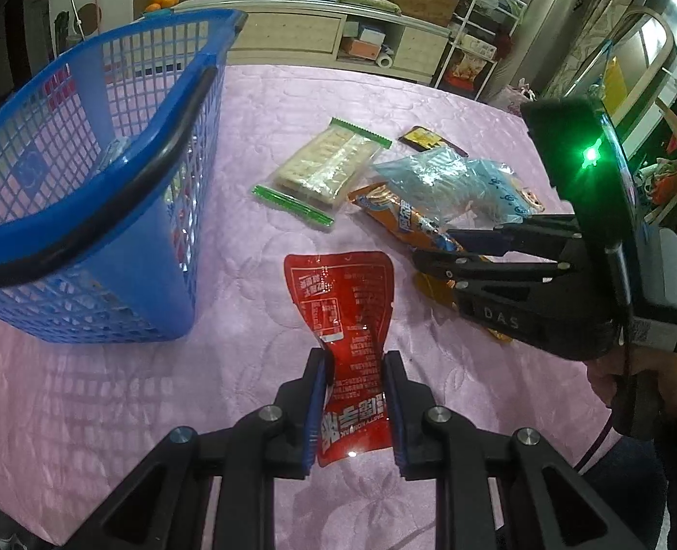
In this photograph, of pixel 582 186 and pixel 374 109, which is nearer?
pixel 582 186

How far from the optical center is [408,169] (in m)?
0.218

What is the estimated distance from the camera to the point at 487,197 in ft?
0.755

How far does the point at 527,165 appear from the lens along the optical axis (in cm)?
34.0

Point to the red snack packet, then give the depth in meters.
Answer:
(344,323), 0.107 meters

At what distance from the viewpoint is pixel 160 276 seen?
3.88 inches

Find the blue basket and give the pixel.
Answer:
(106,157)

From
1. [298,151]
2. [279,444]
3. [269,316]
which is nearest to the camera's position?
[279,444]

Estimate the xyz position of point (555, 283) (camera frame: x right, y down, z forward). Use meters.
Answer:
(0.091, 0.003, 0.101)

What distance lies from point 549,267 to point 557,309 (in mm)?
31

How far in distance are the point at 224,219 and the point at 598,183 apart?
0.205m

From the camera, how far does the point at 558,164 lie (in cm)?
7.2

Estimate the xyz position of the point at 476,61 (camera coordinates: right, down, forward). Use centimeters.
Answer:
(72.4, -116.5, 116.7)

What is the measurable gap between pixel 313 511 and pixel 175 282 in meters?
0.126

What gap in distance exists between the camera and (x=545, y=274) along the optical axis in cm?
11.2

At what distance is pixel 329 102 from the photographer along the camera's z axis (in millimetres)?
303

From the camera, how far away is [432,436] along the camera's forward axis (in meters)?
0.067

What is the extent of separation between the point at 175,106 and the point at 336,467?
163mm
